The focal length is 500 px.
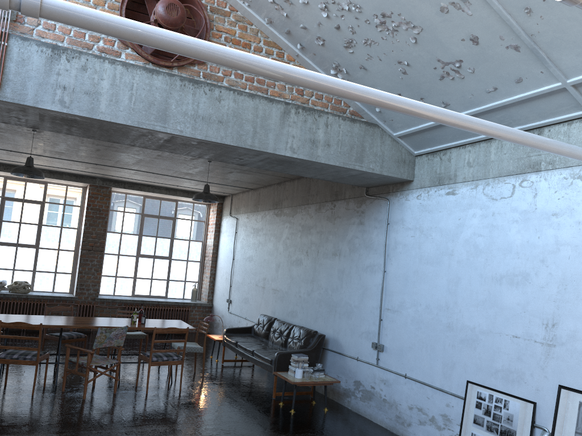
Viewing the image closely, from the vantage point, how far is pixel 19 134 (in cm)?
859

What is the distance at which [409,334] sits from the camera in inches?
264

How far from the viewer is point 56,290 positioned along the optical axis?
1320cm

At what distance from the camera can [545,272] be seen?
5.03m

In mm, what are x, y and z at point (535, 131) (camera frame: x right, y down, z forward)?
(2583, -917, 5333)

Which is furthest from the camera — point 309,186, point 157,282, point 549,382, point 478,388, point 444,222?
point 157,282

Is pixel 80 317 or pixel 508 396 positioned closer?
pixel 508 396

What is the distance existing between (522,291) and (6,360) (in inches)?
263

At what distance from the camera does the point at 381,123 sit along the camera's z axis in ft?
22.0

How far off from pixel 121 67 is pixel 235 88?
132 centimetres

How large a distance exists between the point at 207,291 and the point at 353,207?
284 inches

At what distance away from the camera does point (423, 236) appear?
6694mm

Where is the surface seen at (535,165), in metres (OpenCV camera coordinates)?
(2.56, -0.55, 5.28)

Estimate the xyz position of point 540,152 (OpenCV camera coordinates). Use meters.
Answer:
(2.59, -0.68, 5.25)

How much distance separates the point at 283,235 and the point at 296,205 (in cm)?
76

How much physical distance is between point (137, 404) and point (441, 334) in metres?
4.21

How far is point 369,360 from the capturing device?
7.43 meters

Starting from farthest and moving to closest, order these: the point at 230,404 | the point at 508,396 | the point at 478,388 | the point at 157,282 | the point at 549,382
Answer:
the point at 157,282 > the point at 230,404 > the point at 478,388 > the point at 508,396 > the point at 549,382

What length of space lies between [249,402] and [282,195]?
4.66 metres

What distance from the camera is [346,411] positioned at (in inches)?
298

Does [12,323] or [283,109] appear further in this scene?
[12,323]

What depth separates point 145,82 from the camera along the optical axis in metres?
5.43

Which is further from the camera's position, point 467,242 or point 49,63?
point 467,242
